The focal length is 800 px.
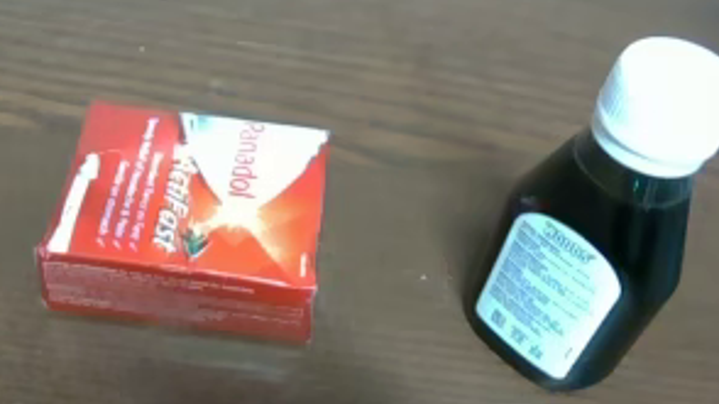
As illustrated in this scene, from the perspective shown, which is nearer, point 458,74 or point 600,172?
point 600,172

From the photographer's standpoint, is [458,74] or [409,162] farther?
[458,74]

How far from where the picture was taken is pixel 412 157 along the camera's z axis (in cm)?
32.6

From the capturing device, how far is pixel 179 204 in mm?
248

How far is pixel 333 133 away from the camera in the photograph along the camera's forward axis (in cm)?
32.9

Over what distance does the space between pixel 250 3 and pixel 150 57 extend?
64mm

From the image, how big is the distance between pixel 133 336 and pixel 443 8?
0.781ft

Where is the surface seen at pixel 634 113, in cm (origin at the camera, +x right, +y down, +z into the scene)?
(6.3, -2.0, 19.3)

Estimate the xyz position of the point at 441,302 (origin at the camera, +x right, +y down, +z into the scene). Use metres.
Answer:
(0.027, 0.035, 0.278)

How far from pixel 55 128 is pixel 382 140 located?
13.2 cm

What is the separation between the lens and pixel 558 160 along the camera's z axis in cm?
22.5

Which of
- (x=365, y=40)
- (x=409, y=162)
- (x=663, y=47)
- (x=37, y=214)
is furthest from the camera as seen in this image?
(x=365, y=40)

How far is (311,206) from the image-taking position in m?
0.257

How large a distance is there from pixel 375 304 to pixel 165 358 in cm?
7.3

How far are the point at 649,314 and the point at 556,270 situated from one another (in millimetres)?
31

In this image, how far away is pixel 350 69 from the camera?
35.9 centimetres

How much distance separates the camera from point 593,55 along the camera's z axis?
39.5 cm

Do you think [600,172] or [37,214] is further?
[37,214]

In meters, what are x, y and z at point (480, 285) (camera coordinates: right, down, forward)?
(0.039, 0.027, 0.264)

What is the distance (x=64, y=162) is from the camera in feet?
0.964

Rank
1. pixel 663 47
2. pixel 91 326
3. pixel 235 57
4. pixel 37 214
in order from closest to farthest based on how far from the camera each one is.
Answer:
pixel 663 47 < pixel 91 326 < pixel 37 214 < pixel 235 57

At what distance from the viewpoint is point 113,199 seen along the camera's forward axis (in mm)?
243
